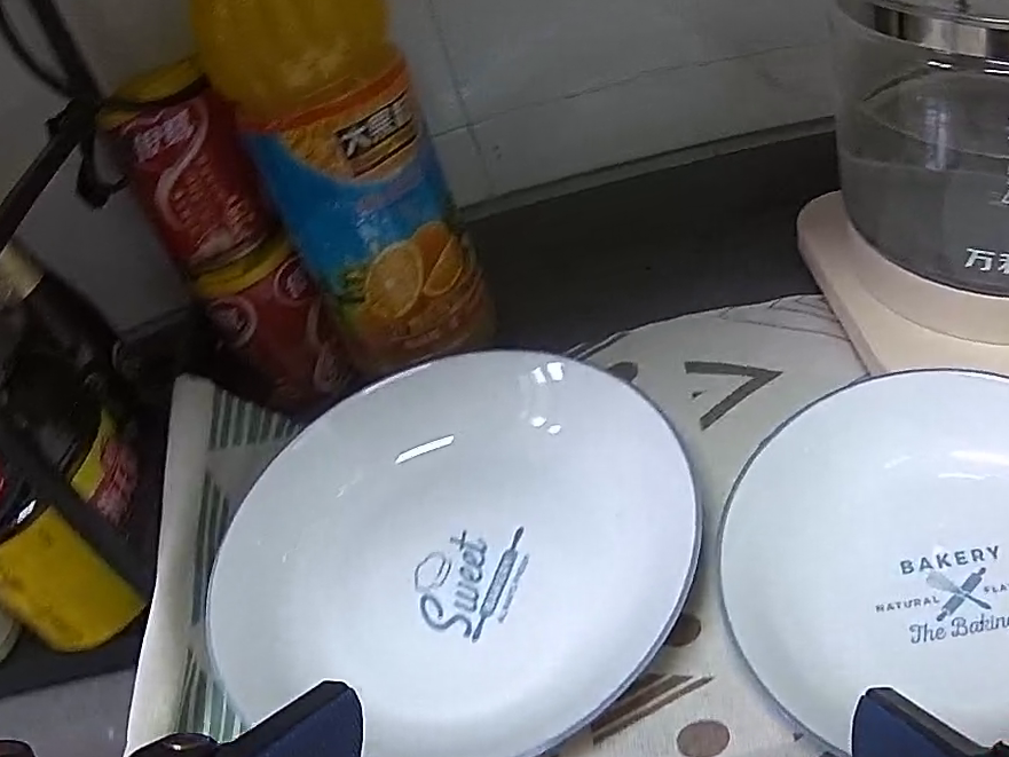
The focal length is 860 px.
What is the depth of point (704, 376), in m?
0.397
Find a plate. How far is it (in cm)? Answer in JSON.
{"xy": [477, 542], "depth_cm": 36.6}
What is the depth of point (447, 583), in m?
0.357
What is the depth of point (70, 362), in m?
0.338
